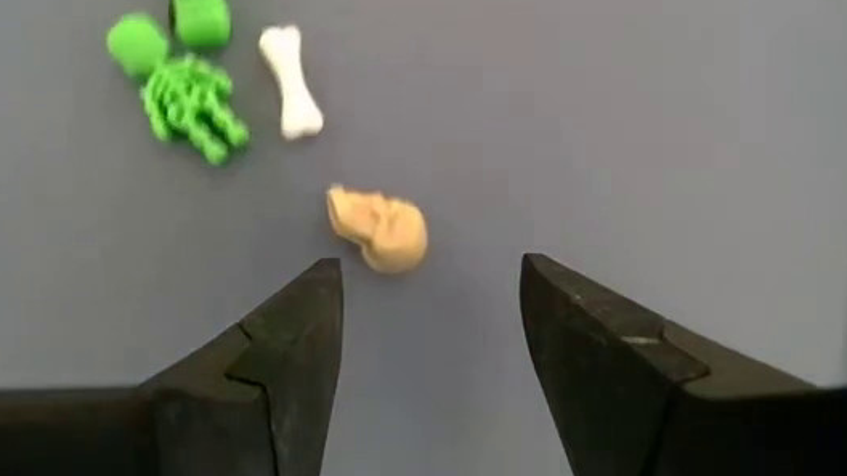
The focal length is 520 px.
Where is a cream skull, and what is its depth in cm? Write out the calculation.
Pixel: (379, 229)
Edge pixels: (330, 223), (426, 241)
Size in the image = √((426 - 330)² + (241 - 223)²) = 98 px
Actual size ≈ 2.2 cm
Depth = focal length · actual size / size in the image = 520 · 2.2 / 98 = 11.7 cm
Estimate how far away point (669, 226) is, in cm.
13.9
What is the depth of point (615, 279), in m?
0.135
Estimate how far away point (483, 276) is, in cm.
12.8
